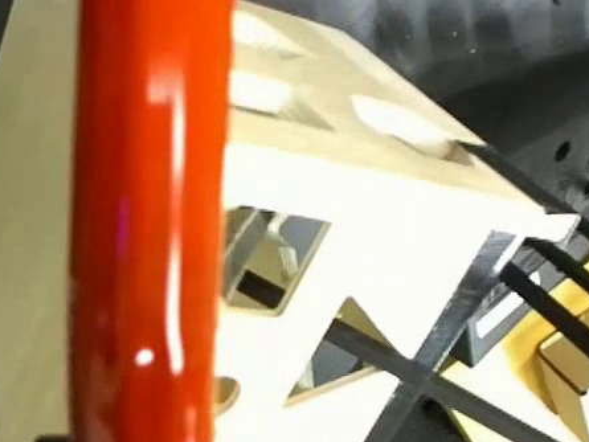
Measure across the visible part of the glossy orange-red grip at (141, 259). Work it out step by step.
Actual size ~ 1.7 cm
Edges: (71, 257), (219, 262)
Apparent size = sqrt((219 - 71)**2 + (262 - 257)**2) = 148 px
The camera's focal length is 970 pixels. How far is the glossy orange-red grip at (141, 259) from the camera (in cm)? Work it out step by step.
Distance from the camera = focal length * actual size / apparent size = 970 * 1.7 / 148 = 11.1 cm
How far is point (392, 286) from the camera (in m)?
0.305
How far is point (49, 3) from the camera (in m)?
0.308
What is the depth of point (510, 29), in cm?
42.9
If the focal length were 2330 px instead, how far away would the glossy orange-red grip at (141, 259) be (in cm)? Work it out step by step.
Distance from the camera = focal length * actual size / apparent size = 2330 * 1.7 / 148 = 26.8 cm
